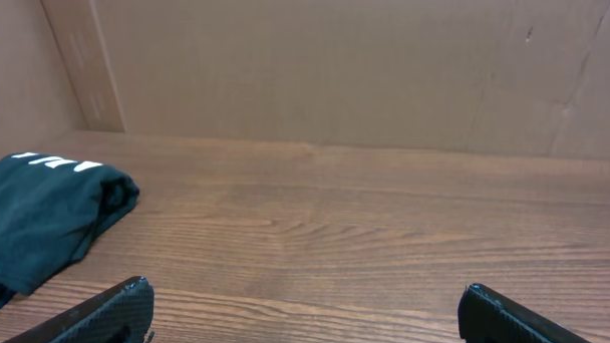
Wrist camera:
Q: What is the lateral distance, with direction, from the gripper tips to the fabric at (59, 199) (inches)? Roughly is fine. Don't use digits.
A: Ten inches to the left
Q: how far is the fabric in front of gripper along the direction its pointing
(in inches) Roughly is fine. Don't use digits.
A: Nine inches
